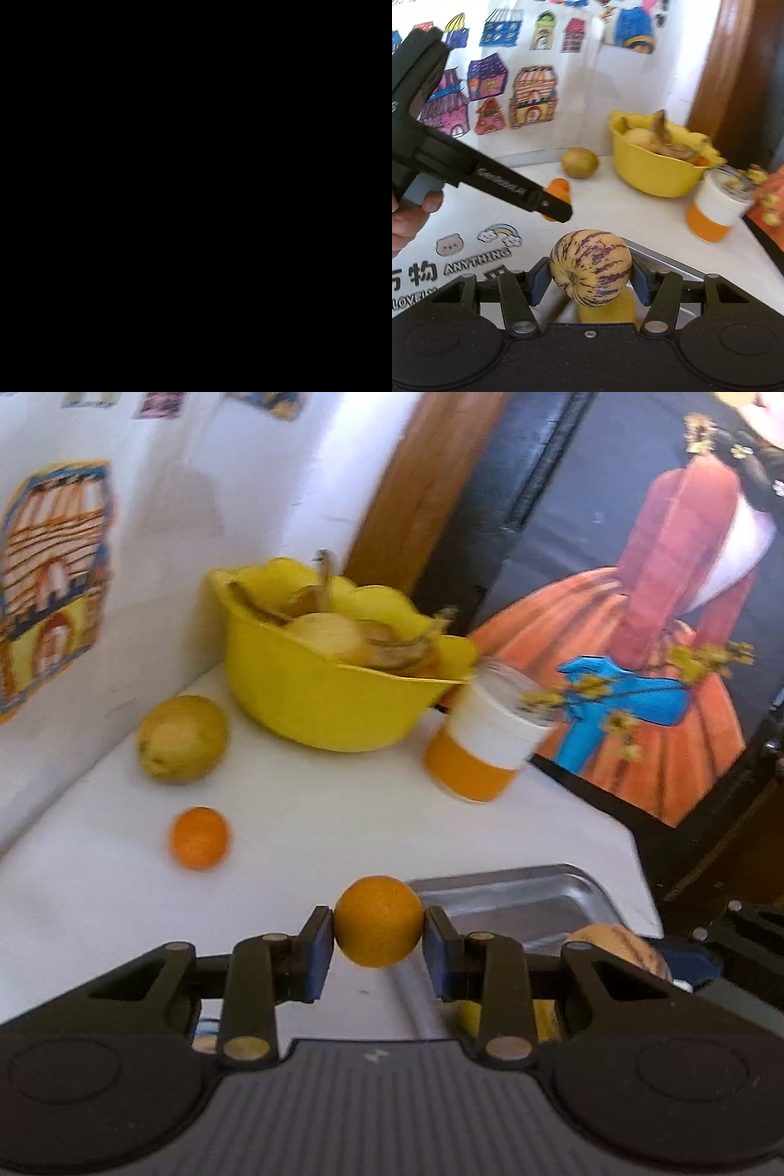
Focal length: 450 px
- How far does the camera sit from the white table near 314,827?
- 0.279 meters
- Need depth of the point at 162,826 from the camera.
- 0.227 meters
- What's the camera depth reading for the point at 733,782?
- 0.723 meters
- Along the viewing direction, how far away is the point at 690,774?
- 0.728 meters
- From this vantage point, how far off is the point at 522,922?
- 0.287 meters
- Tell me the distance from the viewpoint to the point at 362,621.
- 0.359 meters
